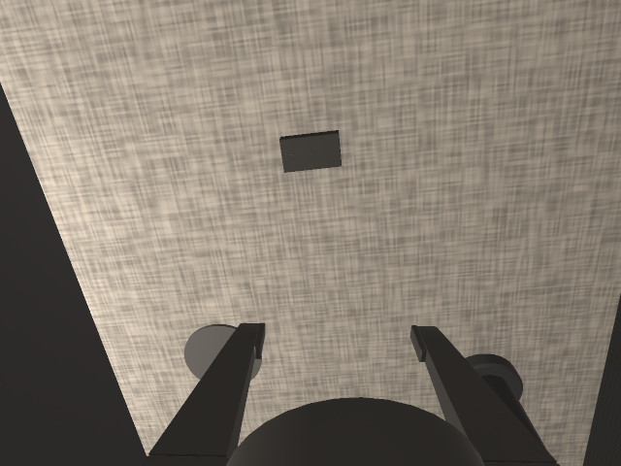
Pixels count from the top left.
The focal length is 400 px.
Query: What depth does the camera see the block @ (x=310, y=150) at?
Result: 382 mm
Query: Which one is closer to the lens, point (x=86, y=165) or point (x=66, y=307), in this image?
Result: point (x=86, y=165)
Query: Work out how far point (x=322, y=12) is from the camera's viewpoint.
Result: 351 mm
